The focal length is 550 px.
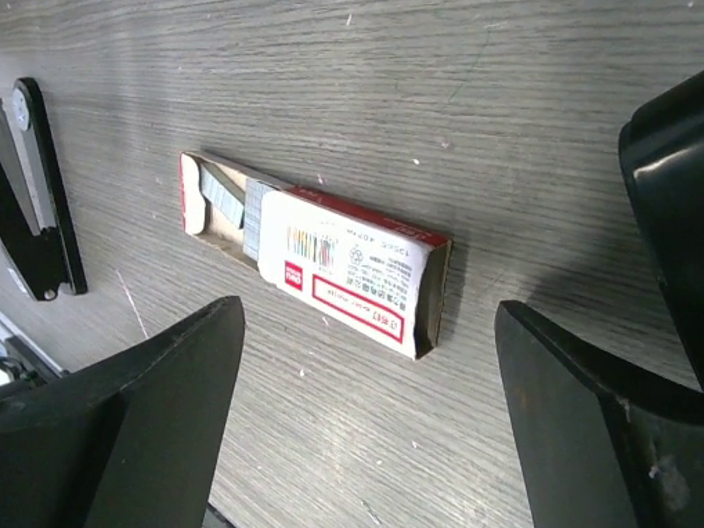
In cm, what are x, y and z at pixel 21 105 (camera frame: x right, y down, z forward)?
(-22.4, -10.7, 37.2)

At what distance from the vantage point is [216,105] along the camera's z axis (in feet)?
0.76

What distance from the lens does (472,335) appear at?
168mm

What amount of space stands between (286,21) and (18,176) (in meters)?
0.27

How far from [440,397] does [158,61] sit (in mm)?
199

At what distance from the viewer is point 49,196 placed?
38.0 centimetres

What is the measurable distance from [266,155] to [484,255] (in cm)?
10.2

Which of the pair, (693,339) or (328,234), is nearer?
(693,339)

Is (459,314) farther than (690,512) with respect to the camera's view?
Yes

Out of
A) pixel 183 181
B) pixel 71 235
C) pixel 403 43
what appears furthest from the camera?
pixel 71 235

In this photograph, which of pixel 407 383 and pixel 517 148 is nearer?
pixel 517 148

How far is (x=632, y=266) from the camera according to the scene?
5.09 inches

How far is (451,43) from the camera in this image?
5.85 inches

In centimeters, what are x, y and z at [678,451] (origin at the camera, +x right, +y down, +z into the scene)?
(3.7, 2.1, 6.1)

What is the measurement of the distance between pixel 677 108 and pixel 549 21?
0.158ft

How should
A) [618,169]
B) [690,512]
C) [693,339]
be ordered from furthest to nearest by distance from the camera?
[618,169] > [693,339] > [690,512]

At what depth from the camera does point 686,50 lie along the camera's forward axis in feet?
0.36

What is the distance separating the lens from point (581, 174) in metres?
0.13

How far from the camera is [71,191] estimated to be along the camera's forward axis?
371 millimetres

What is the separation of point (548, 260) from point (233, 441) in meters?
0.21

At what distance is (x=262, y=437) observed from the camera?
0.27 metres

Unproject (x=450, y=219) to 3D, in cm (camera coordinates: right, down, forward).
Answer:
(3.0, -1.4, 16.3)

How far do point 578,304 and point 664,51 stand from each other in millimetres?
64
